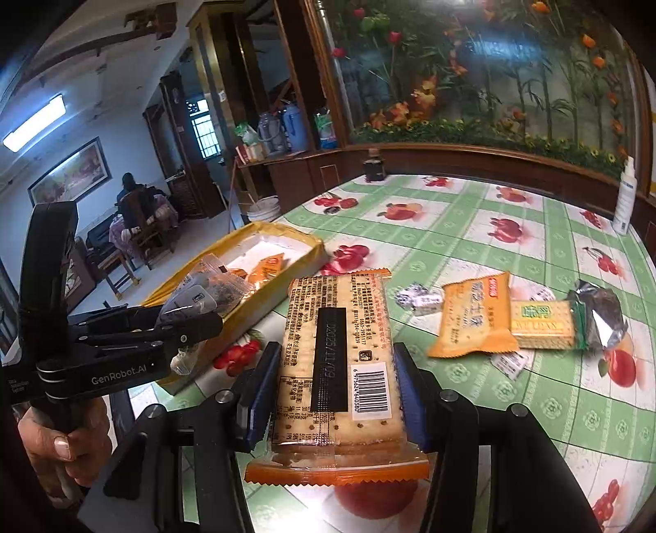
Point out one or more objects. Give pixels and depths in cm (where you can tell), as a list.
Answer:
- green-edged cracker pack (545, 324): 16.9 cm
- orange pack (476, 316): 20.2 cm
- worktop (451, 230): 38.3 cm
- white bottle (625, 201)
- clear packet (205, 291)
- yellow tray (291, 265): 32.1 cm

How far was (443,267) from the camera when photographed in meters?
0.32

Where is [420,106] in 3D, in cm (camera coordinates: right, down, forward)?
(44.8, -91.8, 102.6)

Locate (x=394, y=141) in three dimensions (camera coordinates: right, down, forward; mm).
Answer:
(335, -799, 1242)

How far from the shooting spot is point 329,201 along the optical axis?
0.59 meters

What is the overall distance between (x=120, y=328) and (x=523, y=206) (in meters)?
0.66

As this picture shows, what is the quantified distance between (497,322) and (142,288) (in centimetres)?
310.2

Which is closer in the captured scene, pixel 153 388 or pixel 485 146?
pixel 153 388

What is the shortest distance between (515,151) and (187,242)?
11.695 ft

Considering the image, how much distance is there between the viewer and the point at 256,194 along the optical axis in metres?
2.16

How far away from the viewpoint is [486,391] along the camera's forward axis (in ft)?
0.57

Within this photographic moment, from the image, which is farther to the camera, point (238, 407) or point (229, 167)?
point (229, 167)

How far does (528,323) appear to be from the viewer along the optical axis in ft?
0.59

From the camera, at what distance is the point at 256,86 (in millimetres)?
1730

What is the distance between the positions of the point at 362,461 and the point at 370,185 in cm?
65.5

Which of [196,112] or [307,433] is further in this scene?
[196,112]

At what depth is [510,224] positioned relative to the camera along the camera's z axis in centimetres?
36.4

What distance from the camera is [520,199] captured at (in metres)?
0.43
